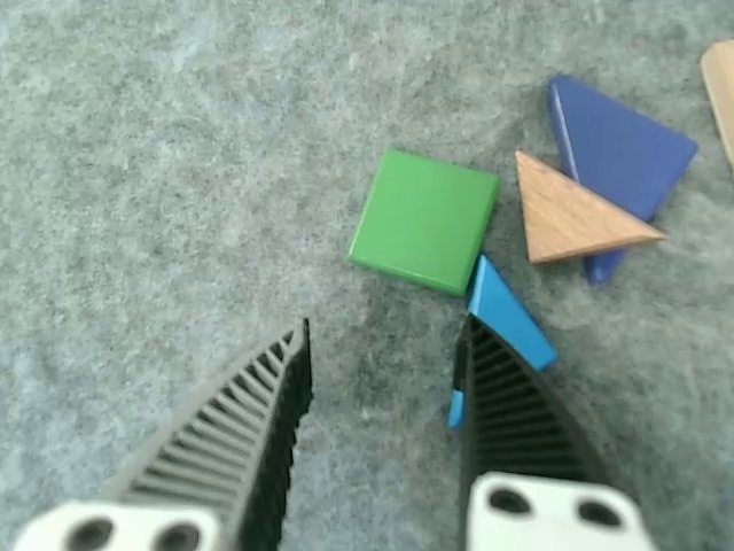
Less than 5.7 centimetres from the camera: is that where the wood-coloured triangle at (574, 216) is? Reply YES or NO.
NO

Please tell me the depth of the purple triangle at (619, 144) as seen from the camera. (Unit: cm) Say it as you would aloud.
Fourteen centimetres

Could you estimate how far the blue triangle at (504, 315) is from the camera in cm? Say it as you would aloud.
Thirteen centimetres

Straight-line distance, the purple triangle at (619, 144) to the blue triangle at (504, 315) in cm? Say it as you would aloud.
Six centimetres

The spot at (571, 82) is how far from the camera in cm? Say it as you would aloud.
Fourteen centimetres

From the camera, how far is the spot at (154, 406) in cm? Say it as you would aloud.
Fourteen centimetres

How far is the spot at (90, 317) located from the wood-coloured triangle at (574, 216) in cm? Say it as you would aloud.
Thirteen centimetres

